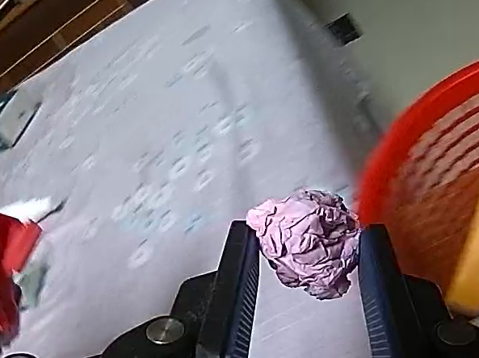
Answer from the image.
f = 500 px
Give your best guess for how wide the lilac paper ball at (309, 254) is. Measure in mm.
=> 24 millimetres
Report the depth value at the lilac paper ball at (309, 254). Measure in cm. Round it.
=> 11 centimetres, roughly.
